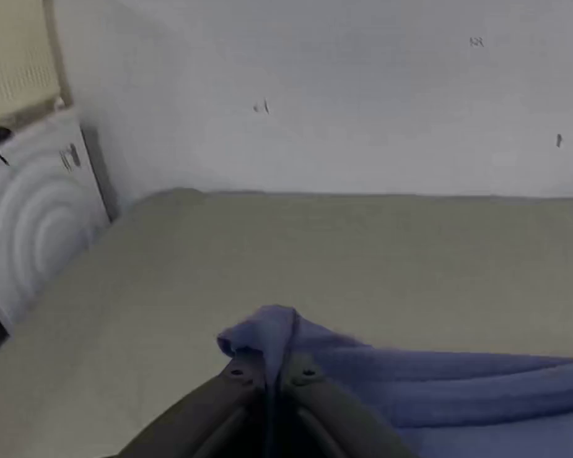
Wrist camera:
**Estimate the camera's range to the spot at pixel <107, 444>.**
431 millimeters

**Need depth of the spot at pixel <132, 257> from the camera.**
851 millimeters

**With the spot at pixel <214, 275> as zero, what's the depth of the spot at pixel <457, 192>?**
287 millimeters

